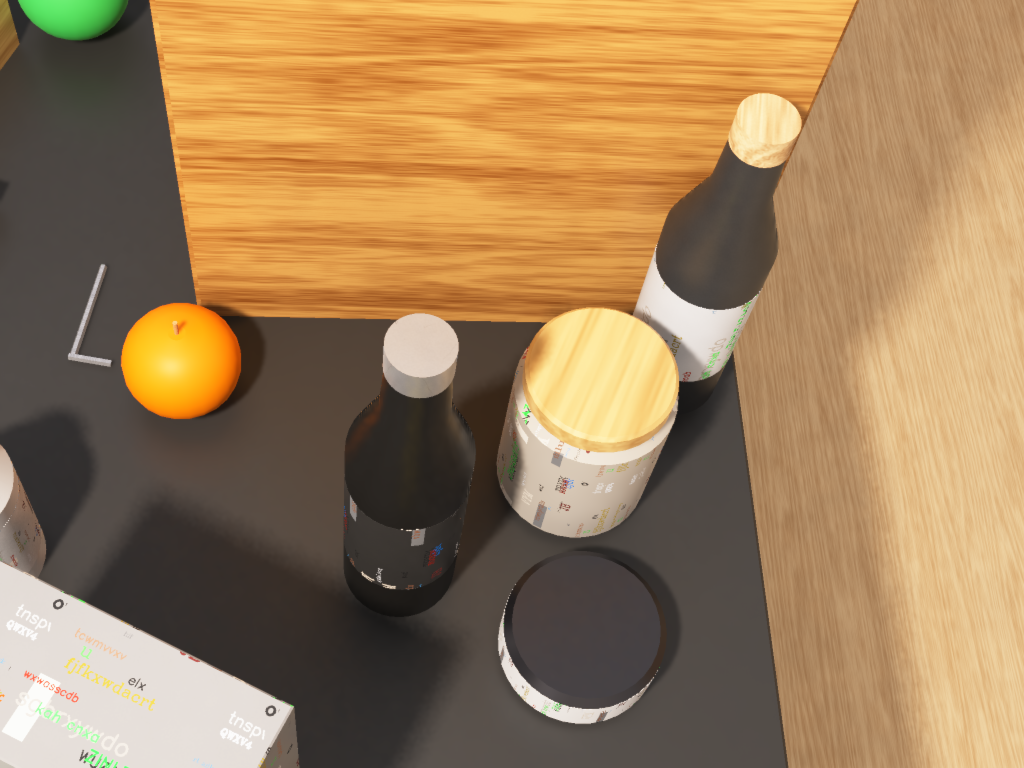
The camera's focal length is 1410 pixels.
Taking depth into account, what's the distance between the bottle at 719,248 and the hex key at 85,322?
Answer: 36.9cm
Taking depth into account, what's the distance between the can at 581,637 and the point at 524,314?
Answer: 21.3cm
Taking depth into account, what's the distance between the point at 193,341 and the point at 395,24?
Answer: 22.0cm
